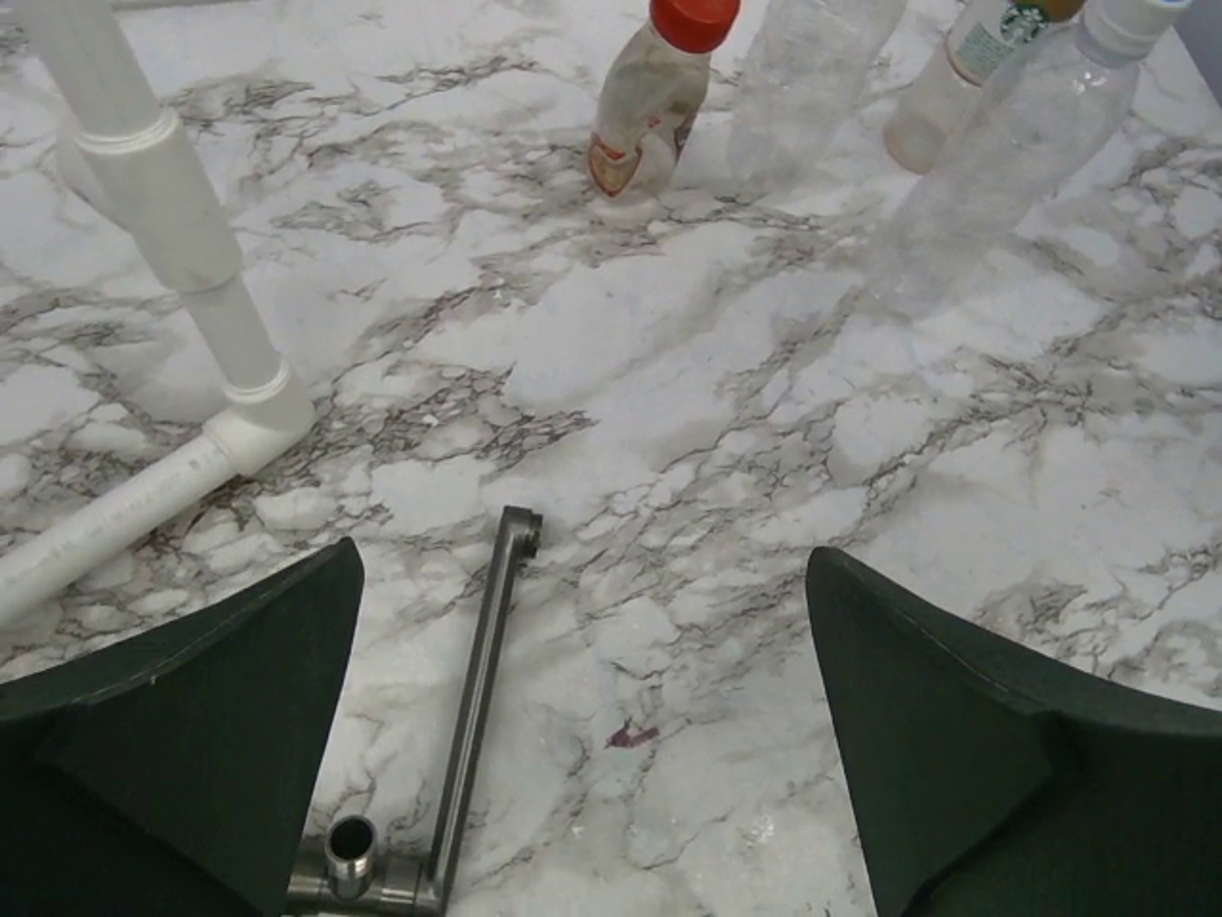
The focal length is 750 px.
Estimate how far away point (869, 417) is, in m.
0.46
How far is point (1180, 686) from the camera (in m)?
0.44
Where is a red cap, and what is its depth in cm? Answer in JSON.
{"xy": [694, 27], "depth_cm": 34.1}
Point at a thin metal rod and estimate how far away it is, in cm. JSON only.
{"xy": [520, 530], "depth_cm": 37.8}
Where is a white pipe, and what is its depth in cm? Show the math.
Pixel: (172, 486)
Edge pixels: (90, 503), (119, 550)
Size in pixels = sqrt((119 - 90)^2 + (550 - 503)^2) = 55 px
Real size ≈ 2.5 cm
Distance = focal length * real size / size in pixels = 750 * 2.5 / 55 = 34.1 cm
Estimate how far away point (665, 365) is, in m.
0.45
